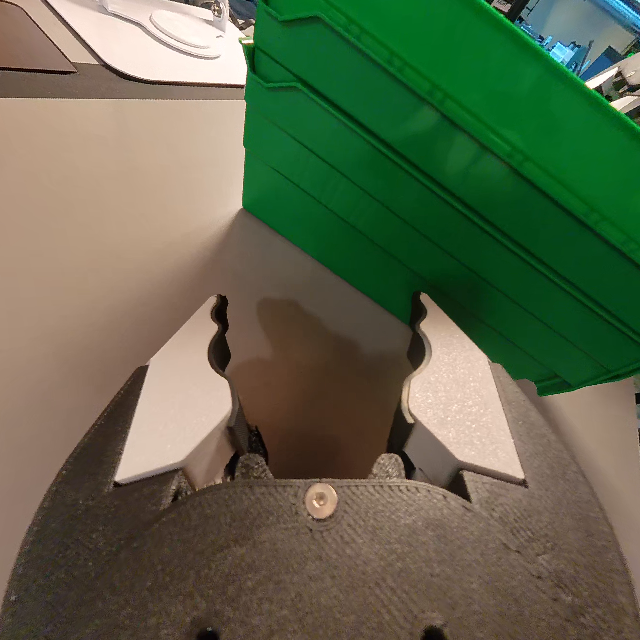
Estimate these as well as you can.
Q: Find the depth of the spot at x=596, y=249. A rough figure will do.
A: 13 cm or so.
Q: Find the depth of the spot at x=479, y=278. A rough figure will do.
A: 16 cm or so.
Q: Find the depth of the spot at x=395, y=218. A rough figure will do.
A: 16 cm or so.
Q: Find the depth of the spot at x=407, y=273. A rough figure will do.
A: 19 cm or so.
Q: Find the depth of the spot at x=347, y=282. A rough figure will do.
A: 23 cm or so.
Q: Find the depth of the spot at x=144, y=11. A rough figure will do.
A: 30 cm or so.
